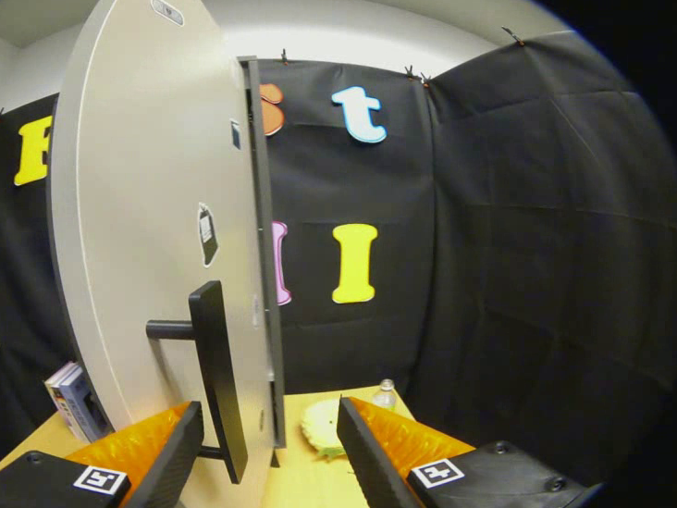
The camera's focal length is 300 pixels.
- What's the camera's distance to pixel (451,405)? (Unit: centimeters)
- 100.2 centimeters
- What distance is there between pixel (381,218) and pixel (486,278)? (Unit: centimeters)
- 43.3 centimeters
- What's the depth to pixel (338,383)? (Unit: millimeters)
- 1101 millimeters
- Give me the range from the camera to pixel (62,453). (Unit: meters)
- 0.338 meters
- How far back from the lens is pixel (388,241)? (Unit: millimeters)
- 1085 millimeters
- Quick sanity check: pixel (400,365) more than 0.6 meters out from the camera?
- yep
